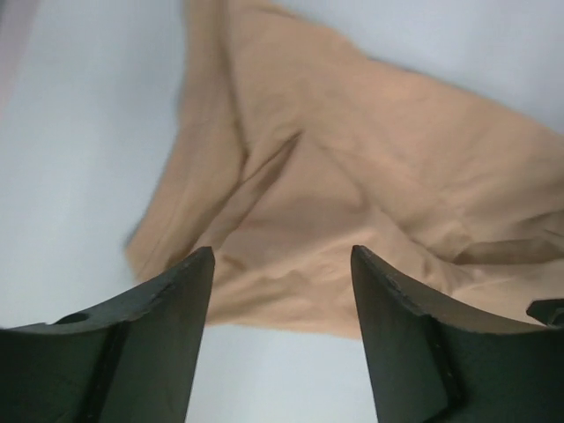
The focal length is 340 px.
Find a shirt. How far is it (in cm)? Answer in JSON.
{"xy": [352, 159], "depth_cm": 25.1}
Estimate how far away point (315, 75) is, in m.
0.23
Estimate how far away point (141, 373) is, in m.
0.08
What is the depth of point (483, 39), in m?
0.26
